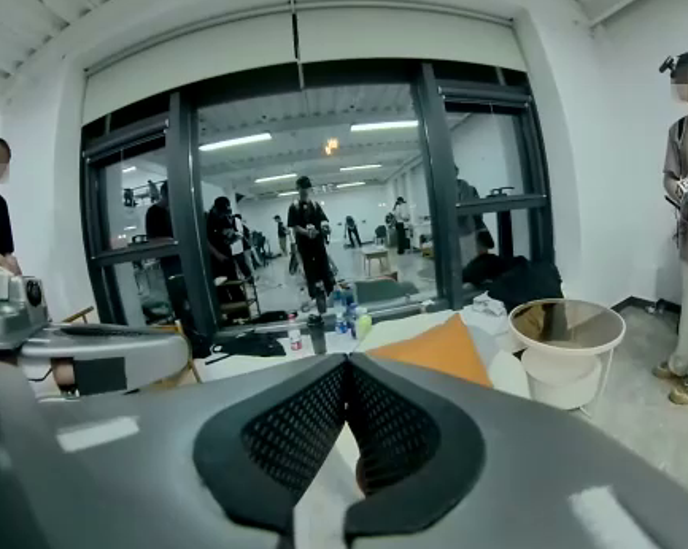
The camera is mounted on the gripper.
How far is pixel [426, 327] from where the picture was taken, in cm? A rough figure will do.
about 105 cm

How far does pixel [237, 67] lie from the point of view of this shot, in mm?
about 1052 mm

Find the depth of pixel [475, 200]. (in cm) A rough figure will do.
about 139 cm

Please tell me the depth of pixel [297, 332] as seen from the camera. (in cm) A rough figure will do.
about 125 cm

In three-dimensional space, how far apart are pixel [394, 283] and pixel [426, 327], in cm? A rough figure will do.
about 95 cm

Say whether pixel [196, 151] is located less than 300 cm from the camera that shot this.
yes

